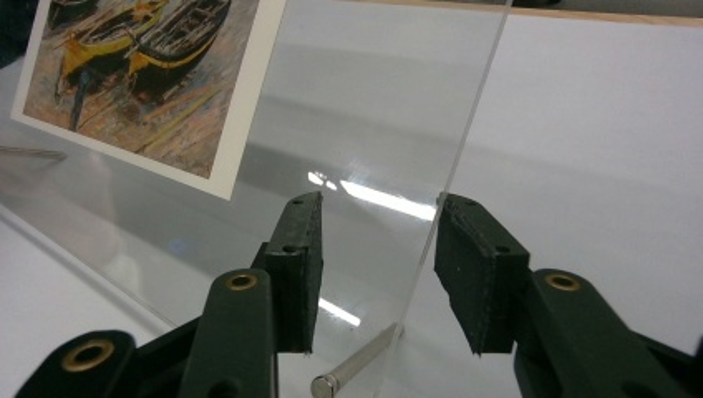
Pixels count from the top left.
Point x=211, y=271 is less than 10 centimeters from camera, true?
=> No
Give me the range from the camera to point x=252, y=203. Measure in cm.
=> About 22.4 centimeters
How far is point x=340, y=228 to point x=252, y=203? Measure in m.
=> About 0.064 meters
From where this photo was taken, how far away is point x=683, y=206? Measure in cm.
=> About 18.2 centimeters
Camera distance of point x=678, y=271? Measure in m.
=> About 0.163 meters
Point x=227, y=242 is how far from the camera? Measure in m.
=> About 0.209 meters
